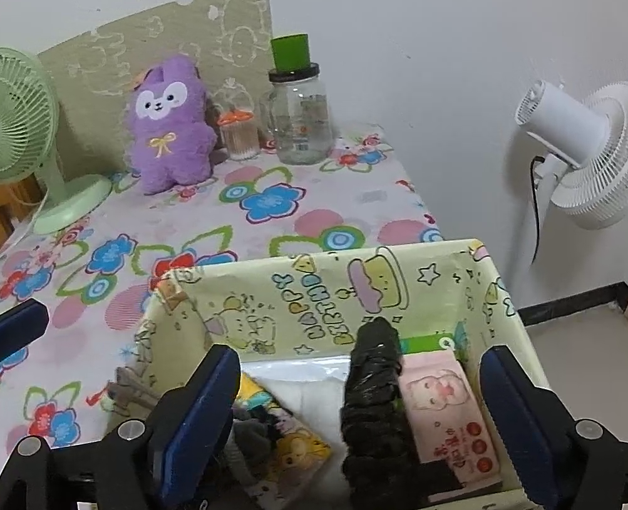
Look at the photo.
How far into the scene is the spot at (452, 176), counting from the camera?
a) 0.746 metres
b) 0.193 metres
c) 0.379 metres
a
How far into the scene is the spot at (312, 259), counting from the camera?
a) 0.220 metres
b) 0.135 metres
a
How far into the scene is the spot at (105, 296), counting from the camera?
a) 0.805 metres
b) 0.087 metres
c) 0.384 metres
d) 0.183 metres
c
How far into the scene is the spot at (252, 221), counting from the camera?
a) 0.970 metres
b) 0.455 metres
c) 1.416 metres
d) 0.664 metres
b
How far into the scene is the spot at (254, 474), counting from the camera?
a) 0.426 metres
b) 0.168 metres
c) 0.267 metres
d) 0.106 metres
b
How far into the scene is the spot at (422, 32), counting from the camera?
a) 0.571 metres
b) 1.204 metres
a
